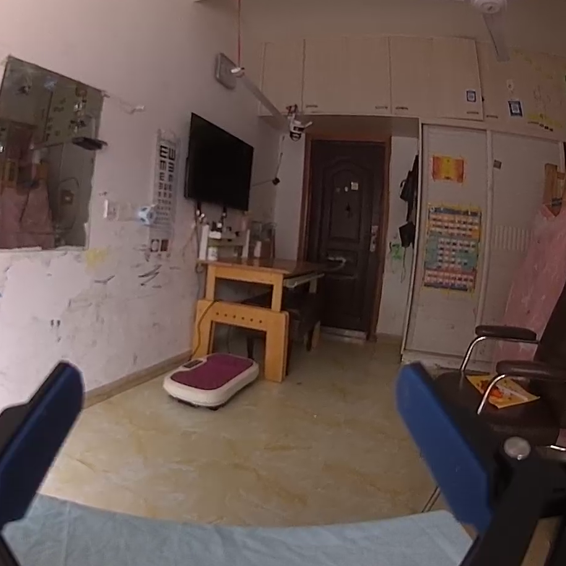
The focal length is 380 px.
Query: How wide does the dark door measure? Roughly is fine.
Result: ~0.7 meters.
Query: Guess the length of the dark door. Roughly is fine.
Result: ~1.8 meters.
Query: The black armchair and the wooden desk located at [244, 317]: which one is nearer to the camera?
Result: The black armchair.
